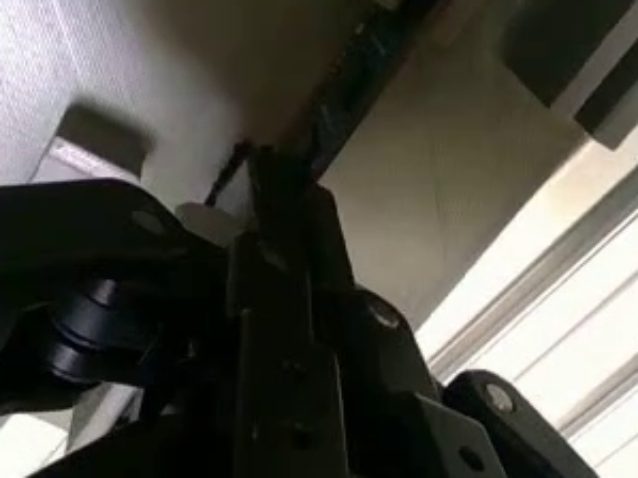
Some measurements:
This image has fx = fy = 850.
| proximity winner the surface at x=314, y=340 vs the surface at x=146, y=94 | The surface at x=314, y=340. |
| front-most of the surface at x=400, y=323, the surface at x=400, y=16 | The surface at x=400, y=323. |
| distance from the surface at x=62, y=438 to the surface at x=400, y=323 | 11.5 cm. |
| real distance the surface at x=208, y=35 to the surface at x=82, y=229 | 6.0 cm. |
| d(the surface at x=314, y=340, the surface at x=146, y=94) | 7.2 cm. |
